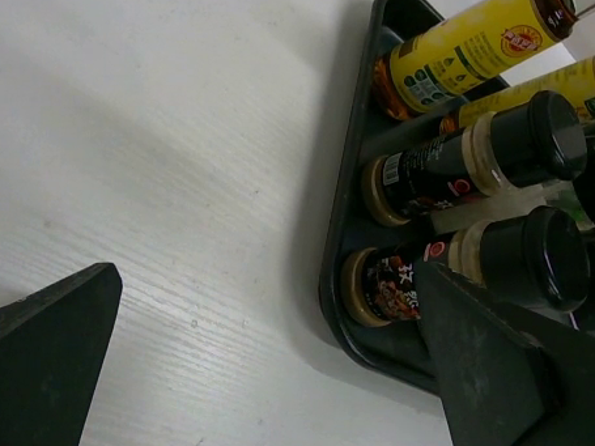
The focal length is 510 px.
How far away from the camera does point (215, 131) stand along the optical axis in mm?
232

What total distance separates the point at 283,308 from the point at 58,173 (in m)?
0.112

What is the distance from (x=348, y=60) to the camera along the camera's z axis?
0.307 m

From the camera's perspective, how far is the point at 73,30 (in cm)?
19.8

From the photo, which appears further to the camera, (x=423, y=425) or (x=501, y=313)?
(x=423, y=425)

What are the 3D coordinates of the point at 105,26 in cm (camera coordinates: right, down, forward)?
(-8.0, -8.1, 20.7)

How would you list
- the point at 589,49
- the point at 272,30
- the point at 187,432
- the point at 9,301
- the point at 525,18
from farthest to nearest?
the point at 589,49
the point at 272,30
the point at 525,18
the point at 187,432
the point at 9,301

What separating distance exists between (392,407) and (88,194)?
0.185m

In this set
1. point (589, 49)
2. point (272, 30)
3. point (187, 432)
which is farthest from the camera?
point (589, 49)

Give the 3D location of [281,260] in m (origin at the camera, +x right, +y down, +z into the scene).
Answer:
(-0.008, 0.018, 0.241)

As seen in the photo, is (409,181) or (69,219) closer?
(69,219)

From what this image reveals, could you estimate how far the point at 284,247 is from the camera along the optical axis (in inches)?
9.59

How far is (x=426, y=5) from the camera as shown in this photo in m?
0.332

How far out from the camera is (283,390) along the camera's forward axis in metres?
0.226

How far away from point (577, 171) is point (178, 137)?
171 mm

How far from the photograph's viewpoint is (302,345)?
238 millimetres

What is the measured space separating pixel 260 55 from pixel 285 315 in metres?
0.132

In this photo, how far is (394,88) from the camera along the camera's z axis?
0.991ft

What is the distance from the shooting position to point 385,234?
291mm

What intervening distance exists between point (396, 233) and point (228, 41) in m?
0.141

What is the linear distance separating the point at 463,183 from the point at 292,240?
0.085 metres

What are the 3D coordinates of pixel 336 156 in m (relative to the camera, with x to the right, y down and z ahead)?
(0.021, -0.037, 0.281)

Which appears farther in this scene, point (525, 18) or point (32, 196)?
point (525, 18)
